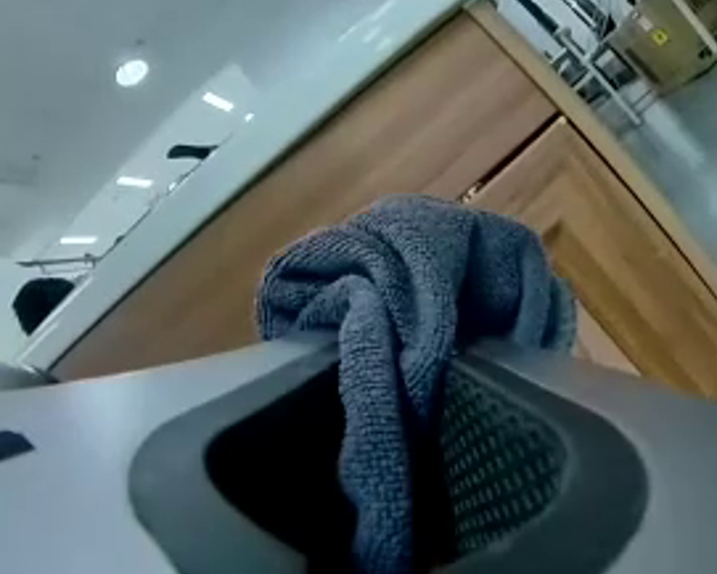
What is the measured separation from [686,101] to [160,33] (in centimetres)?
632.9

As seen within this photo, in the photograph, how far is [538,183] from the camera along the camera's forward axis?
0.559 feet

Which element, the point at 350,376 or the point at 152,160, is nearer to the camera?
the point at 350,376

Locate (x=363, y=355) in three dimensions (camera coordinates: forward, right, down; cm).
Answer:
(9.3, 0.1, 1.5)

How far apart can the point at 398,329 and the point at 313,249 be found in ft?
0.105

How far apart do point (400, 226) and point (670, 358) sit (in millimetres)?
170

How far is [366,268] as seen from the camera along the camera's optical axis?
0.339 feet

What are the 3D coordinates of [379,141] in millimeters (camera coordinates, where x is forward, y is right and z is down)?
(183, 9, -69)

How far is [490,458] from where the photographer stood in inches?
3.52

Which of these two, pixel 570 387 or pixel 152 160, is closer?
pixel 570 387

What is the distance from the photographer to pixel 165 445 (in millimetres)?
64

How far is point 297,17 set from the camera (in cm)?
555.4

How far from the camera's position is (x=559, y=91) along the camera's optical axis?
0.159m

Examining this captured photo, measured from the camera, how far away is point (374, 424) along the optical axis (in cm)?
9.4

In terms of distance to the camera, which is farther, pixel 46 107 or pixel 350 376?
pixel 46 107

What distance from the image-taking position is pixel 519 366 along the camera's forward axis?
0.090 meters

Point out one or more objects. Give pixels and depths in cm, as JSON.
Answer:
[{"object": "door", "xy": [633, 242], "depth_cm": 16.5}]

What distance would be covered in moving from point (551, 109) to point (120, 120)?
722.8cm
